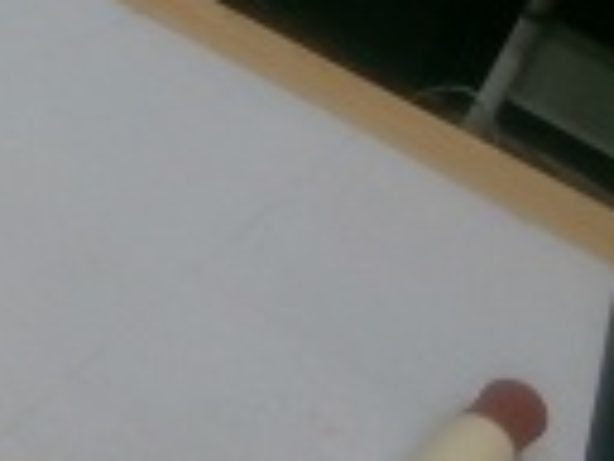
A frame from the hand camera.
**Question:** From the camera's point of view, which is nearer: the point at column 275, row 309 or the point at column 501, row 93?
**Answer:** point at column 275, row 309

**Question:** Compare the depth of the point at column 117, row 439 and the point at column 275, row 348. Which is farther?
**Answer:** point at column 275, row 348

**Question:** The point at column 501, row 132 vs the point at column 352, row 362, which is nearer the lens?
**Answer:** point at column 352, row 362

